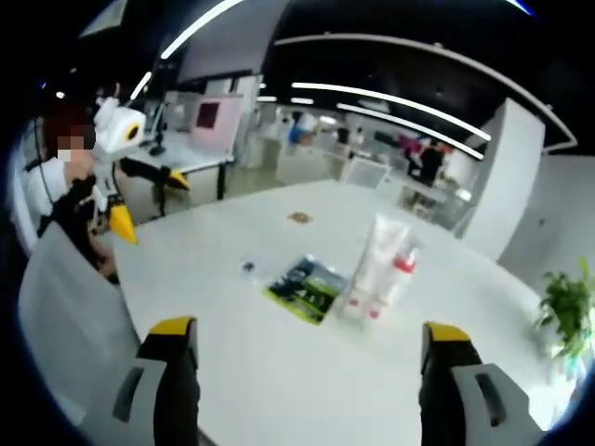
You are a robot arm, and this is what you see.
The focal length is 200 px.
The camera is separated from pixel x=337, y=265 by 469 millimeters.
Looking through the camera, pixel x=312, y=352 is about 261 millimeters away.
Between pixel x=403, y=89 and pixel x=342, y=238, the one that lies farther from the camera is pixel x=403, y=89.
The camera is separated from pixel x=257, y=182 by 2902 millimeters.
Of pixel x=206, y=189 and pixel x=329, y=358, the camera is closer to pixel x=329, y=358.
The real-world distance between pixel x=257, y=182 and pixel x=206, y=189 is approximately 1044 millimeters.
